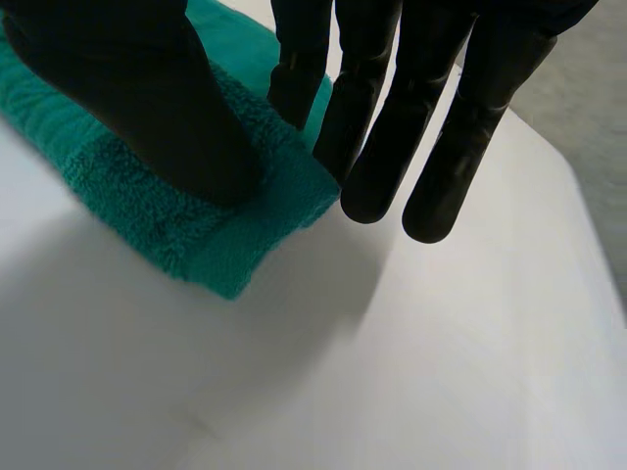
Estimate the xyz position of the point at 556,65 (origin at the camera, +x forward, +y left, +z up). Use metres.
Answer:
(0.559, -0.361, 0.244)

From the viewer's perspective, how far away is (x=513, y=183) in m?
0.395

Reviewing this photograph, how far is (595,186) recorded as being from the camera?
617mm

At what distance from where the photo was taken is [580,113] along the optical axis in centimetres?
57.6

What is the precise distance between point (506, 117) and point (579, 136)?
0.140 m

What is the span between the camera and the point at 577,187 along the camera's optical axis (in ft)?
1.732

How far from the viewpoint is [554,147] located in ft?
1.969

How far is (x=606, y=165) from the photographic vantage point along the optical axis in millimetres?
596

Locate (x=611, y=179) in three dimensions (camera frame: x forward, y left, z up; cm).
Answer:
(60.3, -47.7, 8.2)

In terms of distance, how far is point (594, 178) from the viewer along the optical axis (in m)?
0.612

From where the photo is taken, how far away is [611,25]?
0.515 metres

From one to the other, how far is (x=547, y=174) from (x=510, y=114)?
5.94 inches

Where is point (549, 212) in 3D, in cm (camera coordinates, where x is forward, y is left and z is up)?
(40.0, -25.0, 2.0)

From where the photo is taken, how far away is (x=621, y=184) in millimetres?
602
